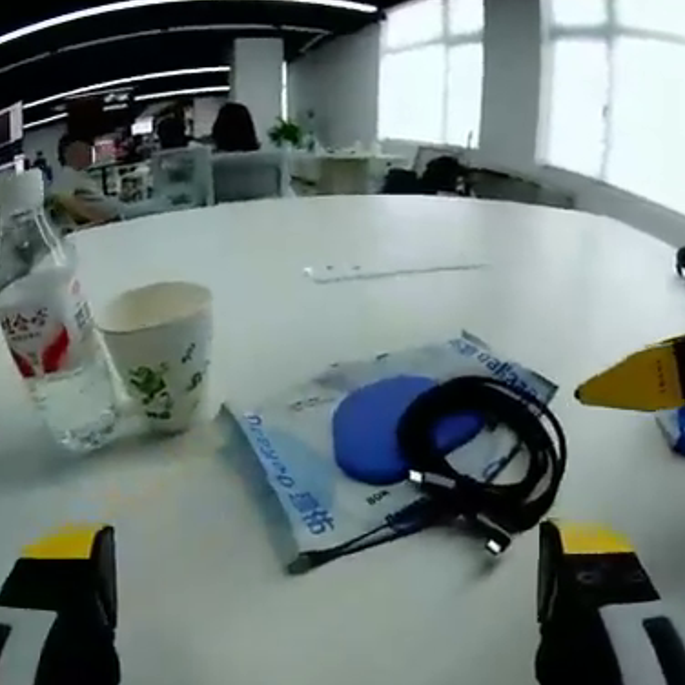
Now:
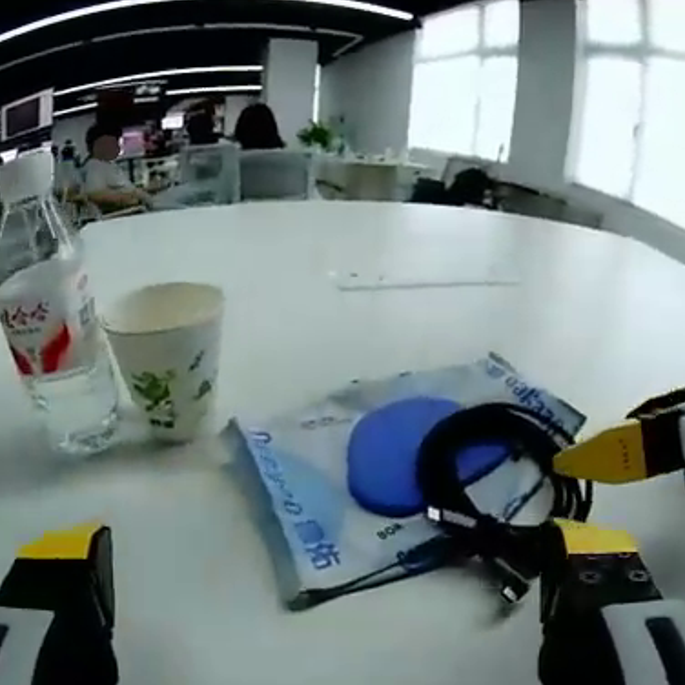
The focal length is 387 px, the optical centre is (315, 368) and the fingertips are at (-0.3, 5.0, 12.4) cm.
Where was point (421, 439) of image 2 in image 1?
[401, 413]
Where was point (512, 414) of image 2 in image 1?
[487, 387]
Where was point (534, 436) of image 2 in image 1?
[508, 407]
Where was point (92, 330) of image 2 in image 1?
[88, 332]
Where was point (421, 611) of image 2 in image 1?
[413, 569]
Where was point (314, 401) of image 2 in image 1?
[299, 385]
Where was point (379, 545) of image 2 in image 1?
[369, 510]
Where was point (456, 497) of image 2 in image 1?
[437, 463]
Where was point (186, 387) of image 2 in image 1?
[180, 378]
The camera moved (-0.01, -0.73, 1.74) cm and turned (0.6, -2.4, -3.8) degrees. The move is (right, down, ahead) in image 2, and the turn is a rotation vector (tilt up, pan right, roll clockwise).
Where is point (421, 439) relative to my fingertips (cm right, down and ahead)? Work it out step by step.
Same point in image 1: (401, 413)
Lens distortion: too large to triangulate
Depth by eye ≈ 22.0 cm
Right of the camera ≈ 6.3 cm
Down from the camera ≈ 4.2 cm
Offset = (right, down, depth) − fingertips = (6.3, 4.2, 22.0) − (-0.3, 5.0, 12.4) = (6.6, -0.8, 9.6) cm
Between the fingers? no
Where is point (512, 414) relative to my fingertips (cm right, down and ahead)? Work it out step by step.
Same point in image 1: (487, 387)
Lens distortion: too large to triangulate
Depth by eye ≈ 22.3 cm
Right of the camera ≈ 12.6 cm
Down from the camera ≈ 2.9 cm
Offset = (right, down, depth) − fingertips = (12.6, 2.9, 22.3) − (-0.3, 5.0, 12.4) = (12.9, -2.1, 9.9) cm
Between the fingers? no
